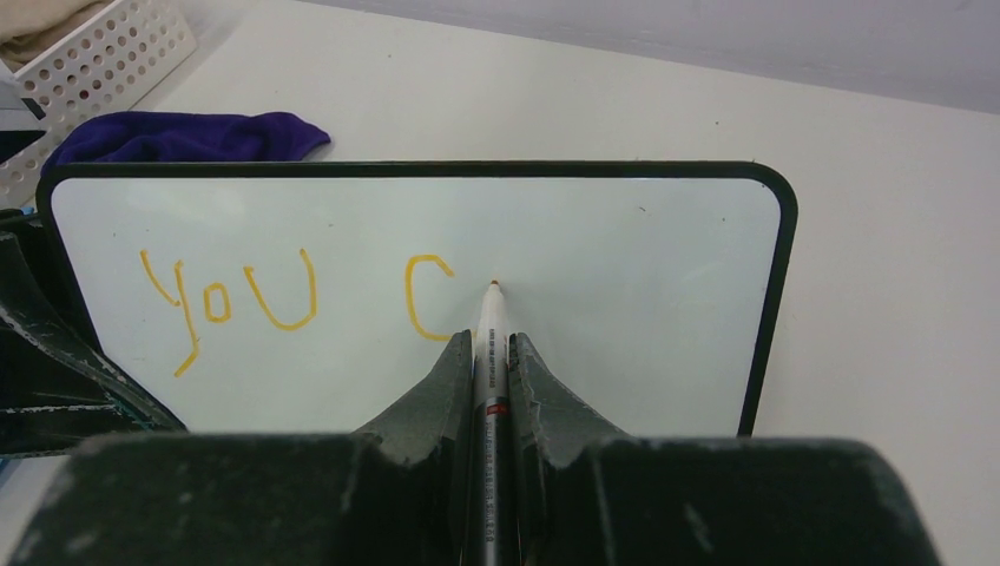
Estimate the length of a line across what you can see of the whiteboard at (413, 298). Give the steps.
Physical size: about 29.1 cm
Opposite edges: (80, 298), (780, 298)
Apparent size = 780 - 80 = 700 px
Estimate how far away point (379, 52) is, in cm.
54.0
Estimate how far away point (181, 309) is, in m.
0.22
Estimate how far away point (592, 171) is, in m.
0.18
